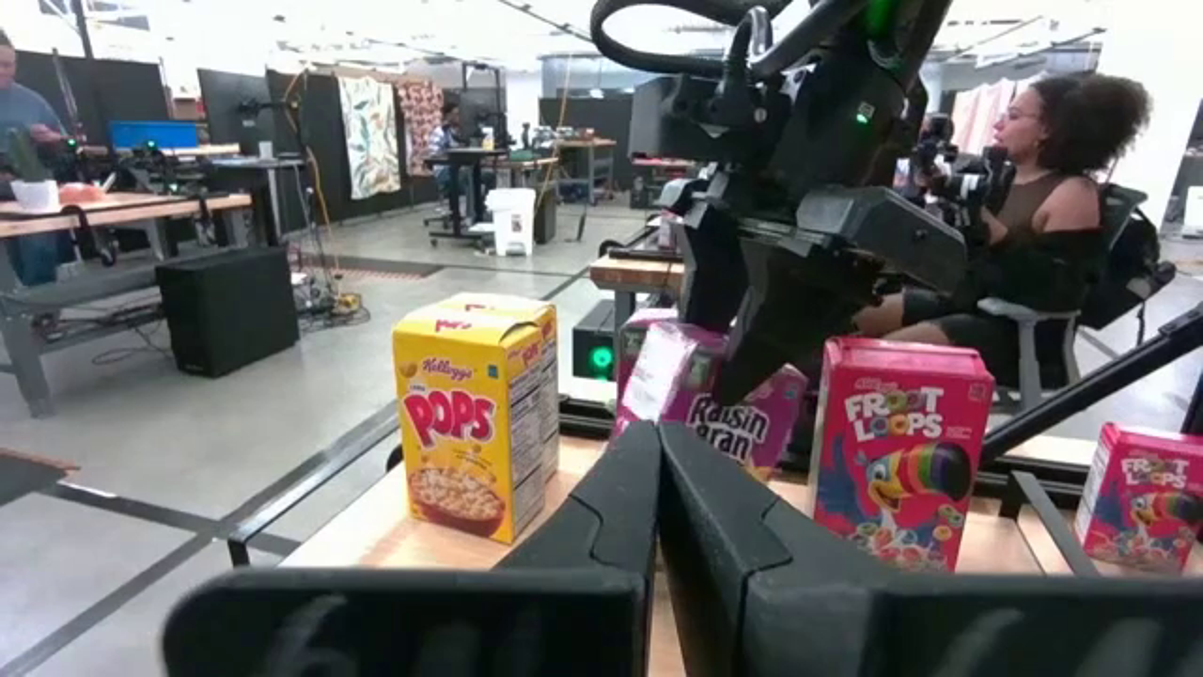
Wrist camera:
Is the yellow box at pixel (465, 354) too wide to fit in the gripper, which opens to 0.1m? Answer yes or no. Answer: No.
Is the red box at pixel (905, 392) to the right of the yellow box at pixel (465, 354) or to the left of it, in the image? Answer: Right.
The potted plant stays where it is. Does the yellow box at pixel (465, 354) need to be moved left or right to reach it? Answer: Left.
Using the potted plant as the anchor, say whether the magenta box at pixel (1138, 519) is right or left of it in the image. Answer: Right.
